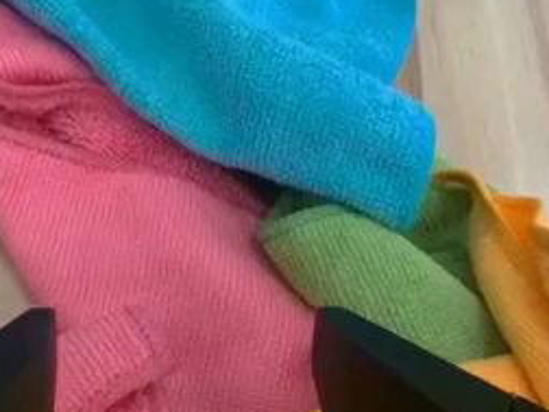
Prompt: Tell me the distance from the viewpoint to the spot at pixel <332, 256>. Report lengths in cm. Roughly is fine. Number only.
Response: 21

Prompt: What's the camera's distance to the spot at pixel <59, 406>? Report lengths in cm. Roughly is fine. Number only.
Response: 16

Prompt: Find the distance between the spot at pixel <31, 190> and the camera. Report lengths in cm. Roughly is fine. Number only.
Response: 20

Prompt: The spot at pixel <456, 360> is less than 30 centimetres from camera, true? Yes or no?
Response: Yes.

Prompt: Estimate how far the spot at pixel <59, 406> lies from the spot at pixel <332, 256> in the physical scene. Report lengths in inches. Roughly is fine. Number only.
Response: 3

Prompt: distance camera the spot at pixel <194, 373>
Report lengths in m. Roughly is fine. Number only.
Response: 0.20

